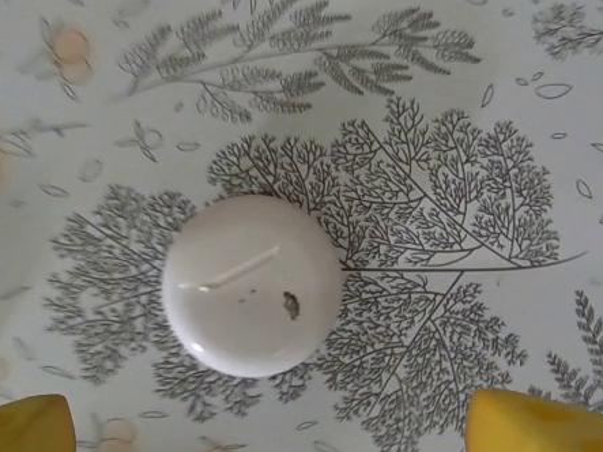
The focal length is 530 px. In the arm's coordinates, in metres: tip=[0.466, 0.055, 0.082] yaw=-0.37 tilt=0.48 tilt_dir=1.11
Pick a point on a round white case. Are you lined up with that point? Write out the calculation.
Round white case: at (253, 302)
Spot straight below the gripper: (260, 358)
Gap right in the picture ≈ -0.002 m
Gap up in the picture ≈ 0.015 m
Picture right, in the arm's axes = (cos(yaw), sin(yaw)) = (cos(-0.37), sin(-0.37)) = (0.932, -0.362)
Picture up, in the arm's axes = (-sin(yaw), cos(yaw)) = (0.362, 0.932)
Move = gap right × picture right + gap up × picture up = -0.002 × (0.932, -0.362) + 0.015 × (0.362, 0.932) = (0.004, 0.015) m
Target = tip + move = (0.466, 0.055) + (0.004, 0.015) = (0.470, 0.070) m
Distance to move = √(0.004² + 0.015²) = 0.016 m
Lined up (within 0.02 m)? 0.016 < 0.02, so yes
